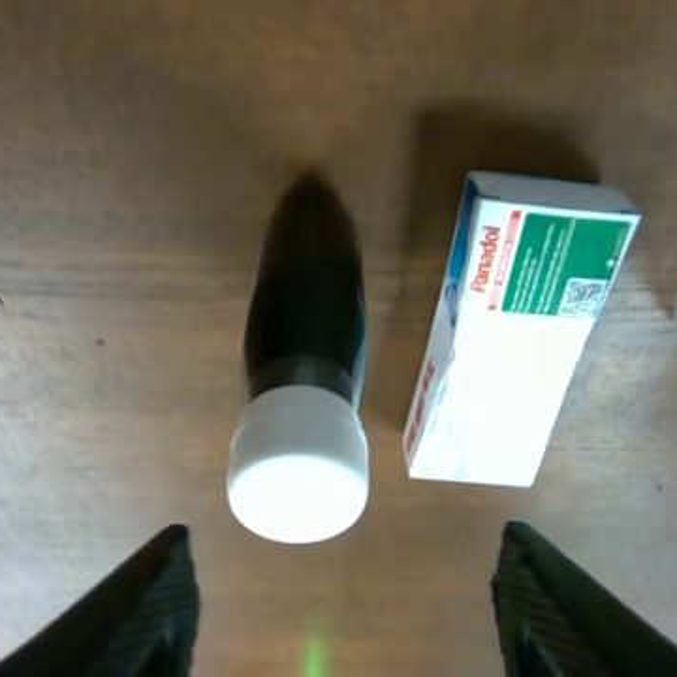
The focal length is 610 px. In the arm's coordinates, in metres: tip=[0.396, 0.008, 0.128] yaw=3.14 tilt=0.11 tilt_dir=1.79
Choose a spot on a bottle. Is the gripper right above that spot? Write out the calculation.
Bottle: at (303, 367)
Where the gripper would land: (342, 345)
Offset right in the image ~ -0.009 m
Offset up in the image ~ -0.002 m
Image right, in the arm's axes = (cos(yaw), sin(yaw)) = (cos(3.14), sin(3.14)) = (-1.000, 0.002)
Image up, in the arm's axes = (-sin(yaw), cos(yaw)) = (-0.002, -1.000)
Move = offset right * image right + offset up * image up = -0.009 * (-1.000, 0.002) + (-0.002) * (-0.002, -1.000) = (0.009, 0.002) m
Target = tip + move = (0.396, 0.008) + (0.009, 0.002) = (0.405, 0.010) m
Distance to move = sqrt(0.009**2 + 0.002**2) = 0.009 m
Lined up (within 0.02 m)? 0.009 < 0.02, so yes
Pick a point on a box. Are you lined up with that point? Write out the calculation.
Box: at (519, 324)
Where the gripper would land: (342, 345)
Offset right in the image ~ 0.058 m
Offset up in the image ~ -0.023 m (as if seen from straight overhead; perspective puts the point's pixel above the landing spot)
Image right, in the arm's axes = (cos(yaw), sin(yaw)) = (cos(3.14), sin(3.14)) = (-1.000, 0.002)
Image up, in the arm's axes = (-sin(yaw), cos(yaw)) = (-0.002, -1.000)
Move = offset right * image right + offset up * image up = 0.058 * (-1.000, 0.002) + (-0.023) * (-0.002, -1.000) = (-0.058, 0.023) m
Target = tip + move = (0.396, 0.008) + (-0.058, 0.023) = (0.338, 0.031) m
Distance to move = sqrt((-0.058)**2 + 0.023**2) = 0.062 m
Lined up (within 0.02 m)? 0.062 >= 0.02, so no
